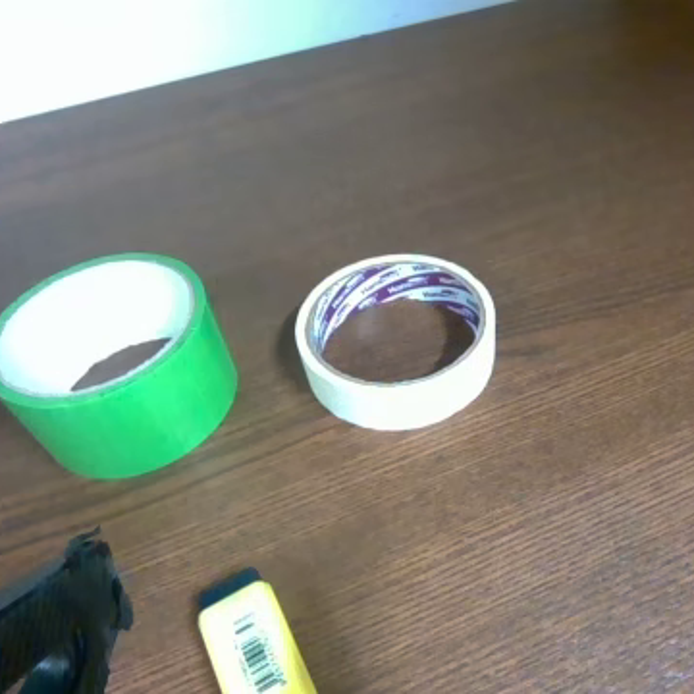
<question>To keep a tool well away from the white tape roll at pixel [388, 278], on which side of the green tape roll at pixel [118, 427] should it wait, right or left in the image?
a) left
b) right</question>
<answer>a) left</answer>
<question>Which way could the green tape roll at pixel [118, 427] slide in the image and risk hitting the white tape roll at pixel [388, 278], right or left?
a) left
b) right</question>
<answer>b) right</answer>
<question>If a gradient fades the image to black at its top edge, which of the white tape roll at pixel [388, 278] or the green tape roll at pixel [118, 427] would be dimmed more?
a) the white tape roll
b) the green tape roll</question>
<answer>a) the white tape roll</answer>
